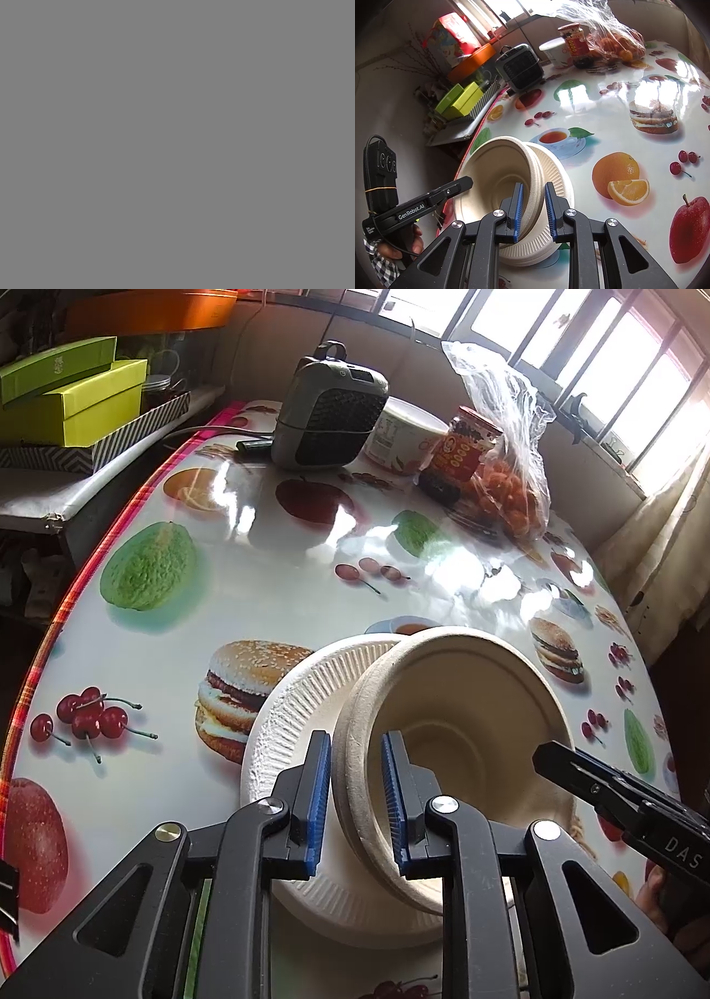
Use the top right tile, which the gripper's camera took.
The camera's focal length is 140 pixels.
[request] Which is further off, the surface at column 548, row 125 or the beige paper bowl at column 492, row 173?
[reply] the surface at column 548, row 125
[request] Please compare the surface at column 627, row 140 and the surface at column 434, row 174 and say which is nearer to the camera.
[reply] the surface at column 627, row 140
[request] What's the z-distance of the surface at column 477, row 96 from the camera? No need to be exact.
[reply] about 53 cm
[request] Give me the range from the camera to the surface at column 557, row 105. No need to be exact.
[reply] about 27 cm
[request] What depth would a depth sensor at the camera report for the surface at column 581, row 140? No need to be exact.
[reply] about 20 cm
